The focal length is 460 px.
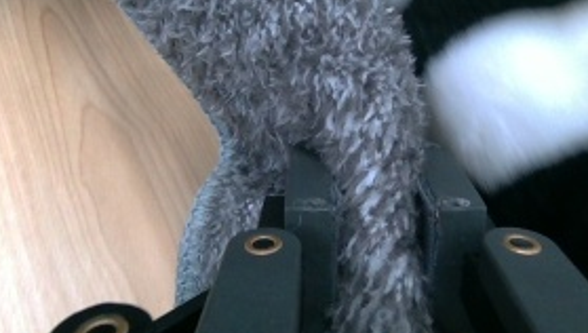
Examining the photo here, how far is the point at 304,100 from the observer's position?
92 millimetres

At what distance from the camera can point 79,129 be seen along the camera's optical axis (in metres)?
0.188

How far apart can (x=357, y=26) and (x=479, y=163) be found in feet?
0.130

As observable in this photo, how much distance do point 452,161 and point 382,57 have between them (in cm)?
2.4

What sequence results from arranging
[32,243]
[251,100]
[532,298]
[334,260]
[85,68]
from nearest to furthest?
[532,298], [334,260], [251,100], [32,243], [85,68]

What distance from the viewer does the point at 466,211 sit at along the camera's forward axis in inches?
2.86

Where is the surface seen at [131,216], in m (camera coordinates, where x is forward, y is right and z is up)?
(0.173, -0.059, -0.018)

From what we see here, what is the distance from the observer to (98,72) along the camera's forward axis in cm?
19.8

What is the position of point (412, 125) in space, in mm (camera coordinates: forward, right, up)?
(87, 23, 8)

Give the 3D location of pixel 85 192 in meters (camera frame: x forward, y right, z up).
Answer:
(0.177, -0.077, -0.010)

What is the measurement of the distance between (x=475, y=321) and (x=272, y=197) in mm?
43

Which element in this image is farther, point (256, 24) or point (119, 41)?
point (119, 41)

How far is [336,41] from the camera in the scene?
0.299 feet

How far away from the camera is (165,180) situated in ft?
0.581

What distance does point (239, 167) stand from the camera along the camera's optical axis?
0.107 meters

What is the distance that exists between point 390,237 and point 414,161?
0.051 feet

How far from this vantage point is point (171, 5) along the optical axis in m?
0.100

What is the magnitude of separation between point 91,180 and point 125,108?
1.25 inches

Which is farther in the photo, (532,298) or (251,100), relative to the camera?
(251,100)

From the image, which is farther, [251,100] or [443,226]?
[251,100]

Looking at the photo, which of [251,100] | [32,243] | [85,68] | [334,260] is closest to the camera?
[334,260]

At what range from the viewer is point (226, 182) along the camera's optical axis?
108 millimetres
